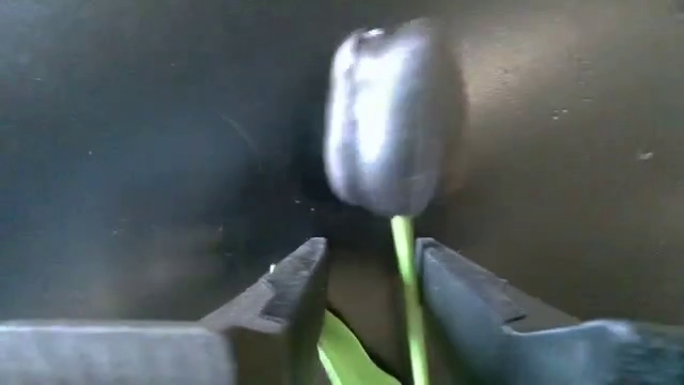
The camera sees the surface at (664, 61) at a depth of 10.3 cm.
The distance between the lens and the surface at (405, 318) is 10.5 cm.
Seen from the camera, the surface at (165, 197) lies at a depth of 9.2 cm.
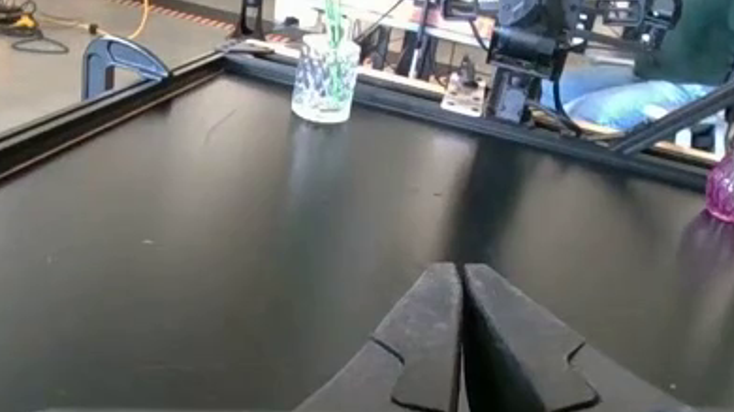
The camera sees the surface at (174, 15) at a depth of 443.1 cm.
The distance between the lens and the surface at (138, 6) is 453.0 cm.
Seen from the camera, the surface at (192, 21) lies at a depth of 442.2 cm.
